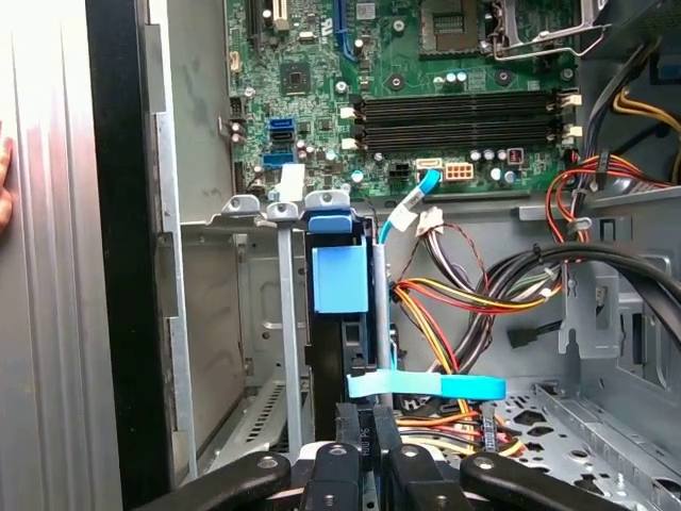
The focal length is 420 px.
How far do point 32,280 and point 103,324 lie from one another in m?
0.068

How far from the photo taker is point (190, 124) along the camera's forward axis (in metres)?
0.236

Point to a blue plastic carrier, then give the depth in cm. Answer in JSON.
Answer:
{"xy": [341, 279], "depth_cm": 16.5}

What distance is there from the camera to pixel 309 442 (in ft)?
0.569

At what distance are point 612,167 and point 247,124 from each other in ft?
0.794

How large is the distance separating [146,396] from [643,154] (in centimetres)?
35.0

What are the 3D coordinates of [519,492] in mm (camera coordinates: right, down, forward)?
(40, 51, 92)

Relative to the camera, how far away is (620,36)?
0.266 m

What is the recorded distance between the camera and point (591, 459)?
21.9cm

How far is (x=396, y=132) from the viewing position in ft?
0.966

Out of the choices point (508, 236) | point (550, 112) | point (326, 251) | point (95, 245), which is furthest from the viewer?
point (95, 245)

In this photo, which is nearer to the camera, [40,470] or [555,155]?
[555,155]

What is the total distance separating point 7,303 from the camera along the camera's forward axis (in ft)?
1.113

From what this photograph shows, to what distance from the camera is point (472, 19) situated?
0.954 ft

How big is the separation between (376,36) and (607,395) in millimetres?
291

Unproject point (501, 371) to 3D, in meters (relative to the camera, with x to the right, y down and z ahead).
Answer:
(0.123, 0.084, 0.320)

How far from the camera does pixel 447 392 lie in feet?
0.511

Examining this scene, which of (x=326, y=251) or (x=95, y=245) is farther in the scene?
(x=95, y=245)

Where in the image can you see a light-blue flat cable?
(426, 385)
